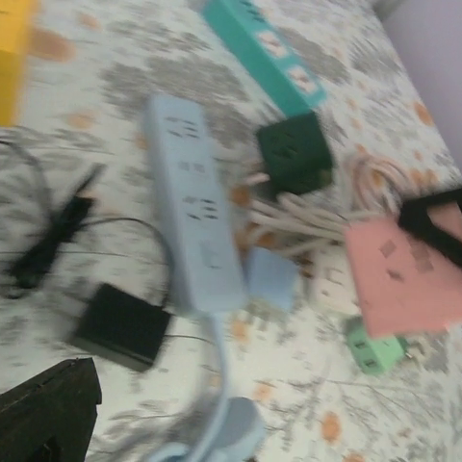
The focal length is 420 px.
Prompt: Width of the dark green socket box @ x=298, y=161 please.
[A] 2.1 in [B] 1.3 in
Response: A

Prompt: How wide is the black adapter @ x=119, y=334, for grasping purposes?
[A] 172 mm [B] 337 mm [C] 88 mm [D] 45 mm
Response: D

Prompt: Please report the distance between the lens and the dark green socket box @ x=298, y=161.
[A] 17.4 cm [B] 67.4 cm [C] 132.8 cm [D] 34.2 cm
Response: D

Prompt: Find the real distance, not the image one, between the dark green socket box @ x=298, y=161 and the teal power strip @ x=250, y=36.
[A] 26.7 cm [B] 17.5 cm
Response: B

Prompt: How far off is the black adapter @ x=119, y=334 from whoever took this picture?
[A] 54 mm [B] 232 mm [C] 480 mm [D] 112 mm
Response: B

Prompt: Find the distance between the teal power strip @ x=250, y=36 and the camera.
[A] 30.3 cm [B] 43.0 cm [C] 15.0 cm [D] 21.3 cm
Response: B

